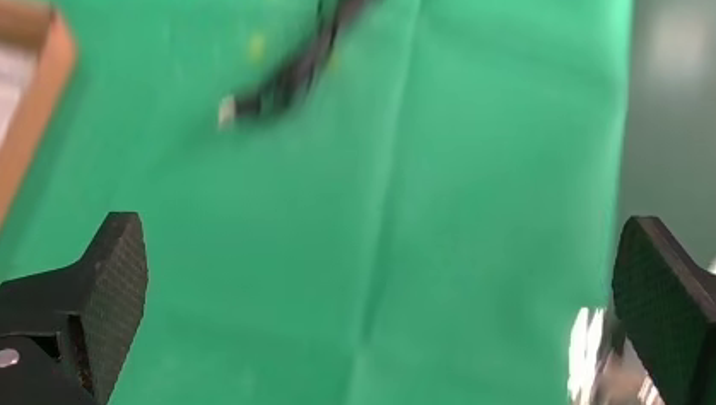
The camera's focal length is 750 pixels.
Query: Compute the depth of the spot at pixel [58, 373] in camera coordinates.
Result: 10.1 cm.
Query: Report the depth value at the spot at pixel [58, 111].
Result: 49.8 cm.
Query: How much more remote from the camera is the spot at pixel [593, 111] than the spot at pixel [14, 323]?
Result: 40.7 cm.
